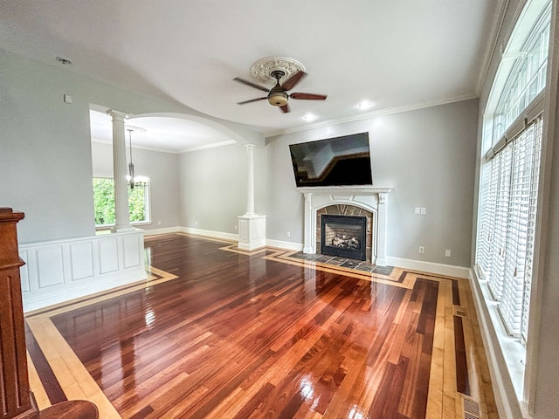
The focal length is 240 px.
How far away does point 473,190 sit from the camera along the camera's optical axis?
361cm

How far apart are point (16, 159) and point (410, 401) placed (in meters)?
4.30

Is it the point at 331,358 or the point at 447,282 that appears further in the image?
the point at 447,282

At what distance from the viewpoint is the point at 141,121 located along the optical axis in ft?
16.4

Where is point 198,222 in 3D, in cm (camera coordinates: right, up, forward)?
(-262, -41, 792)

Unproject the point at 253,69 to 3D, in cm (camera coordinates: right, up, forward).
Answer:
(-30, 161, 281)

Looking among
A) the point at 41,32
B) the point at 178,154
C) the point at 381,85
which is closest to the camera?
the point at 41,32

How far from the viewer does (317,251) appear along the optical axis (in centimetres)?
528

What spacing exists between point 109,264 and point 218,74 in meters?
2.95

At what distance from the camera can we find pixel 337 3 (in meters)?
1.89

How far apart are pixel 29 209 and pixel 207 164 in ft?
16.5

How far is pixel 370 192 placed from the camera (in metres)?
4.49

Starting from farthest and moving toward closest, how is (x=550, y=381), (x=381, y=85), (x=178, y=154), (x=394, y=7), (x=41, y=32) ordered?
(x=178, y=154), (x=381, y=85), (x=41, y=32), (x=394, y=7), (x=550, y=381)

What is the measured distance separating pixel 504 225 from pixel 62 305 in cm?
459

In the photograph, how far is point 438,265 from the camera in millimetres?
3959

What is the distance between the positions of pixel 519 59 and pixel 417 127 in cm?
214

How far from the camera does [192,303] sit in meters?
2.97

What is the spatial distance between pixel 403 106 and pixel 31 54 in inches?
196

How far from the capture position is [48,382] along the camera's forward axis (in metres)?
1.70

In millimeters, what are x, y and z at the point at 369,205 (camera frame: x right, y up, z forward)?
(1690, 73, 4566)

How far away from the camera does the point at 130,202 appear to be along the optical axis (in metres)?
7.39

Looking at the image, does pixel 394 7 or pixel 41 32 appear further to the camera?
pixel 41 32
